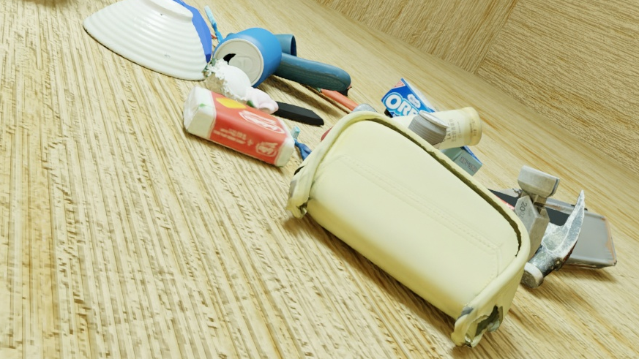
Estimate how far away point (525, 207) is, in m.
0.824
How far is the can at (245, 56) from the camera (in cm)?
96.2
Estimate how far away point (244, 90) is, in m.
0.829
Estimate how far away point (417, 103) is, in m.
1.046
